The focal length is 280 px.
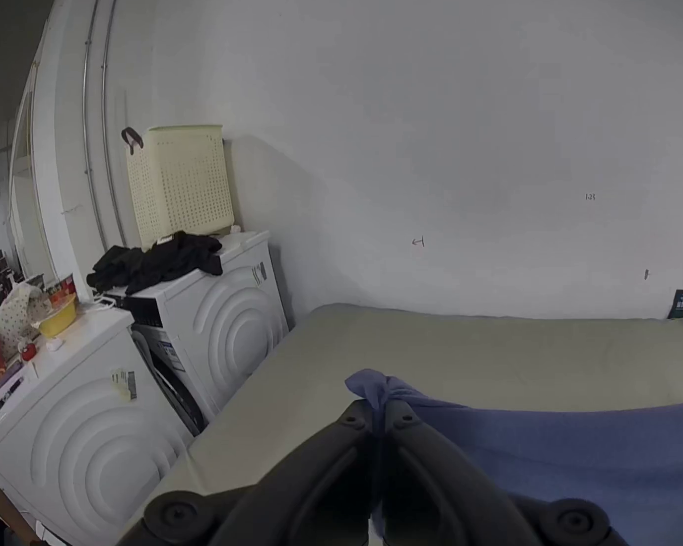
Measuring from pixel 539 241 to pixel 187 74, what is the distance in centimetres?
181.0

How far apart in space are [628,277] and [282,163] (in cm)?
148.9

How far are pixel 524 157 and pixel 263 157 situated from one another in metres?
1.021

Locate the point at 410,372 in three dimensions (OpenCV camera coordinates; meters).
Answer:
(0.191, 0.281, 0.746)

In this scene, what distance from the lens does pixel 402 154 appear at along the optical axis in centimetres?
92.5

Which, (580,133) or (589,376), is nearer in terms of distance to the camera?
(589,376)

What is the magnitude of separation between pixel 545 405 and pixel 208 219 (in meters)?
1.298

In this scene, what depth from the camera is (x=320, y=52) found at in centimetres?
87.4

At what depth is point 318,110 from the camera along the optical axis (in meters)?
0.973

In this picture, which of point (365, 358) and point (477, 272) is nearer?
point (365, 358)

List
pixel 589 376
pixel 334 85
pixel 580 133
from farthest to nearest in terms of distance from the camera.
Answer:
pixel 334 85 → pixel 580 133 → pixel 589 376

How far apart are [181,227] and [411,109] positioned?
91.8 centimetres

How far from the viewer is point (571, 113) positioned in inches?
24.50

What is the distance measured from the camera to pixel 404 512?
0.071 m

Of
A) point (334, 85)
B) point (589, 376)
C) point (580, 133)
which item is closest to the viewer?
point (589, 376)

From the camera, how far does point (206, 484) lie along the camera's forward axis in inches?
18.70

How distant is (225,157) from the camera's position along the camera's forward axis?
3.988 ft

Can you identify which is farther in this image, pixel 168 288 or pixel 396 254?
pixel 396 254

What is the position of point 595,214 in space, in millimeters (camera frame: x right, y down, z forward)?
(880, -223, 703)

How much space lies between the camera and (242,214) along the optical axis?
4.251ft

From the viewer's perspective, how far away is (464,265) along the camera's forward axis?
0.980 meters

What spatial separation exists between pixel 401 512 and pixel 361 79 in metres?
1.119

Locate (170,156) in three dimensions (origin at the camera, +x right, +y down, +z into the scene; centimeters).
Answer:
(-63.2, -42.1, 86.4)
